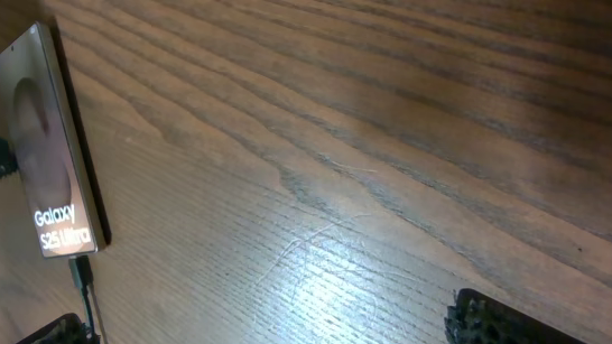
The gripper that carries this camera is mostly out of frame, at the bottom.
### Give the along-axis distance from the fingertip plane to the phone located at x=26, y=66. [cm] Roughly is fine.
20 centimeters

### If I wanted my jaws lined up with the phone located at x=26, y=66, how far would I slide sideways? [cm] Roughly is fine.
16 centimeters left

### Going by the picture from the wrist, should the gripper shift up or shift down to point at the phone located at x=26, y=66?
up

